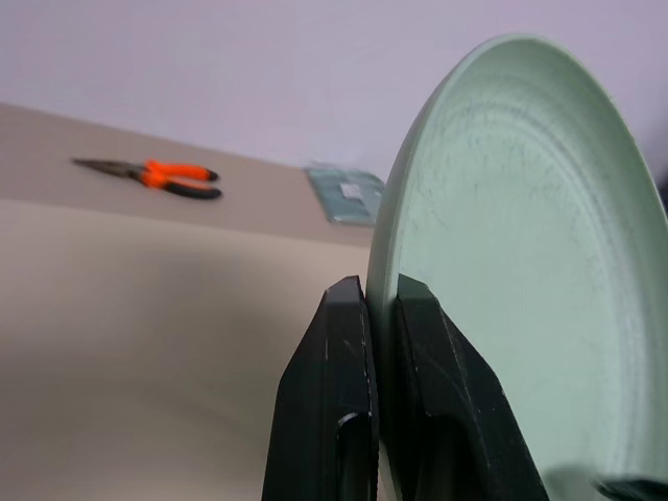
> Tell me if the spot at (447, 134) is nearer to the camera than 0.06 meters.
No
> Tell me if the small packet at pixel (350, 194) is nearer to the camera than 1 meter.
Yes
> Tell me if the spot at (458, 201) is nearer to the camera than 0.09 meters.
No
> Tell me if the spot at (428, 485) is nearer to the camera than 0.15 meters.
Yes
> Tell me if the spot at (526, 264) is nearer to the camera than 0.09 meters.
No
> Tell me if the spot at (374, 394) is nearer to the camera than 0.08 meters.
Yes
